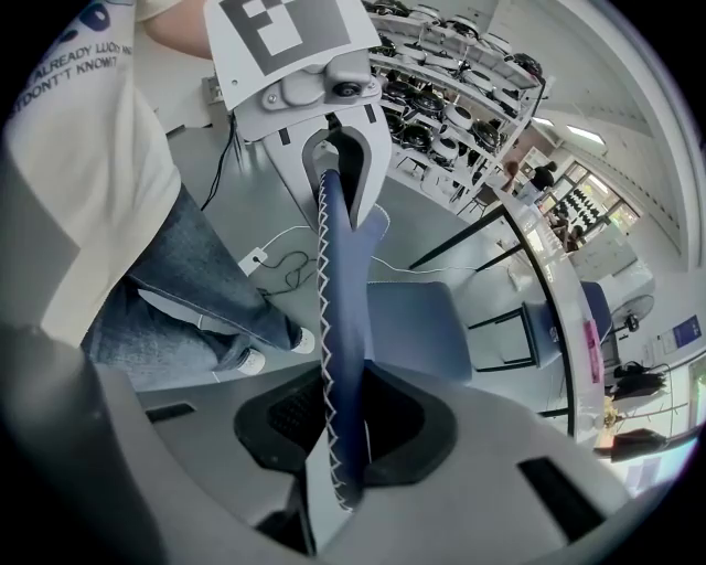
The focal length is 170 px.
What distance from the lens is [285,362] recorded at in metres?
0.745

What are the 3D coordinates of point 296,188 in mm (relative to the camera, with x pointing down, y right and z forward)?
(-81, -49, 130)

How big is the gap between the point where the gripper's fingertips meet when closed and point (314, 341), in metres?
0.768

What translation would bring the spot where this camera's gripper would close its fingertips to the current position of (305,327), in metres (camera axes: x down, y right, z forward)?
(0.187, -0.239, 0.730)

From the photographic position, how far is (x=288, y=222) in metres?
1.101

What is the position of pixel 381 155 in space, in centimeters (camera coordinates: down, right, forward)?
(-10.5, 2.4, 11.8)

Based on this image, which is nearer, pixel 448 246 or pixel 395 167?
pixel 448 246

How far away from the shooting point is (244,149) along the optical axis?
1524 millimetres

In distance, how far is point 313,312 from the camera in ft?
2.886

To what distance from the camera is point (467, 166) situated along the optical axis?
5.319 ft

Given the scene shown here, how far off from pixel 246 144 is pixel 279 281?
2.140 m

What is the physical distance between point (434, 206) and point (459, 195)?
0.878 m

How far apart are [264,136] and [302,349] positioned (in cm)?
81.6

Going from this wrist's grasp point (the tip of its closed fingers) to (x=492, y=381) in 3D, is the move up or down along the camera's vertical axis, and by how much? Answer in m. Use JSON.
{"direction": "down", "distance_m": 0.658}

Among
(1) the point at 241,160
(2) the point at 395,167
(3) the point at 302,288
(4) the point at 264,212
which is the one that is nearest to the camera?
(3) the point at 302,288

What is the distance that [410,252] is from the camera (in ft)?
3.987

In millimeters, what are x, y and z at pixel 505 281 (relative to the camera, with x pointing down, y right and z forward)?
(7, 1561, 1347)

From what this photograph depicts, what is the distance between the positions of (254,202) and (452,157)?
6.281 feet

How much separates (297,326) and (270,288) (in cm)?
27.4

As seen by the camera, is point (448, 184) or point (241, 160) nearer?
point (241, 160)

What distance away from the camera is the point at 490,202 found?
5.897 feet

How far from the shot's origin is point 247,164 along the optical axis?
54.07 inches

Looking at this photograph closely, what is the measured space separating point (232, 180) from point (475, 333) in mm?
2443

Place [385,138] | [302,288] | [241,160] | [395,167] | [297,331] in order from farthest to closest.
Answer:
[395,167], [241,160], [302,288], [297,331], [385,138]

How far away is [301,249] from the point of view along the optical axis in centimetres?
102.6

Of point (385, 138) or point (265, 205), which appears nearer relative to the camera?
point (385, 138)

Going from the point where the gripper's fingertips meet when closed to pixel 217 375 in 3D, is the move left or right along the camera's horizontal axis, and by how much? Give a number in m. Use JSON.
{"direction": "left", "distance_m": 0.650}
